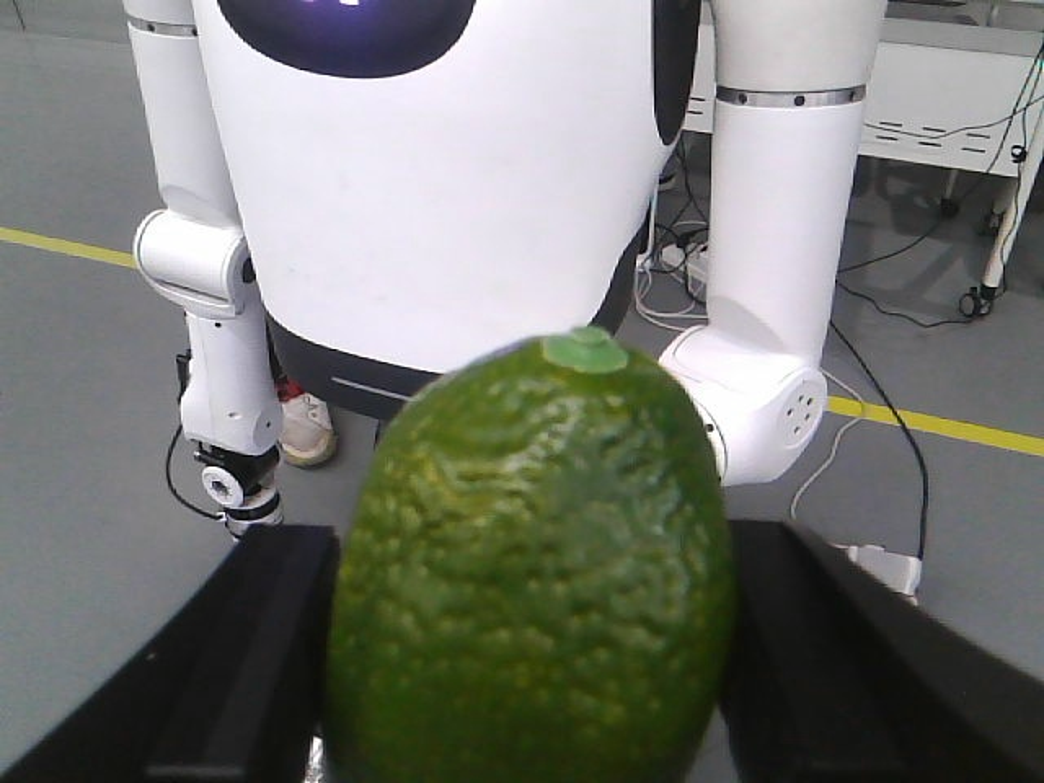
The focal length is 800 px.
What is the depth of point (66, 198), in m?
2.71
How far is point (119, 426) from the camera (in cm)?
180.7
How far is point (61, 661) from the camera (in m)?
1.34
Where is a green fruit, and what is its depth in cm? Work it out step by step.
Location: (534, 604)
Edges: (346, 556), (729, 556)
Span in the image = 729 − 346 = 383 px
Physical span ≈ 4.7 cm
Depth = focal length × physical span / span in the image = 800 × 4.7 / 383 = 9.8 cm
